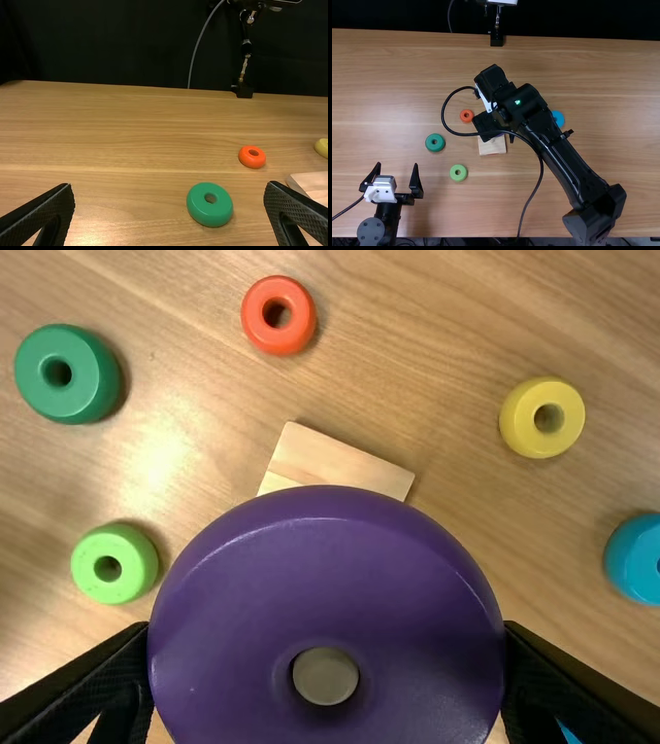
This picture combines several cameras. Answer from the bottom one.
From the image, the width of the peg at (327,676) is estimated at 1.3 cm.
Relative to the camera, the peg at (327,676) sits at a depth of 7.8 cm.
